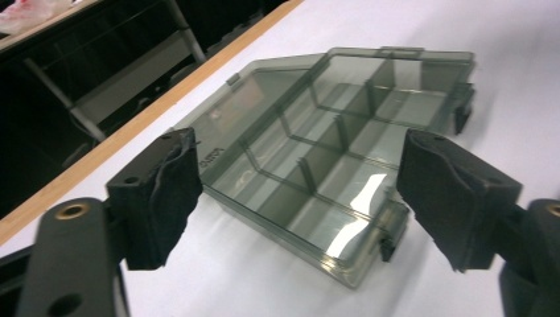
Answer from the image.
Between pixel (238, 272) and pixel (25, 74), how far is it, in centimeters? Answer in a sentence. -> As the crow flies, pixel (25, 74) to pixel (238, 272) is 161.4 cm.
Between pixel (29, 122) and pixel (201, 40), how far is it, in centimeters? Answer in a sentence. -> As the crow flies, pixel (201, 40) to pixel (29, 122) is 116.2 cm.
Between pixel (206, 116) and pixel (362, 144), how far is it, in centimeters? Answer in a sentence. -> As the crow flies, pixel (362, 144) to pixel (206, 116) is 20.0 cm.
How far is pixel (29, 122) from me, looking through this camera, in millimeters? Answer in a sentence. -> Pixel (29, 122) sits 1364 mm from the camera.
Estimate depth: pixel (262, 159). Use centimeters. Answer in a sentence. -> The depth of pixel (262, 159) is 26.1 cm.
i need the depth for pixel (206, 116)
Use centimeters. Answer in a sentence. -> Looking through the camera, pixel (206, 116) is about 35.5 cm away.
